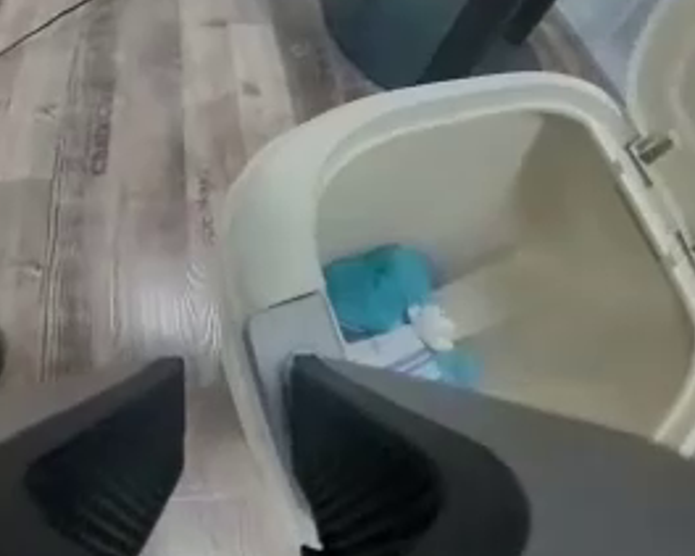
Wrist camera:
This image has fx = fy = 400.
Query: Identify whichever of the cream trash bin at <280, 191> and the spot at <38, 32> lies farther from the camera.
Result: My answer is the spot at <38, 32>.
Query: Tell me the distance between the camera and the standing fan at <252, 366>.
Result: This photo doesn't show any standing fan.
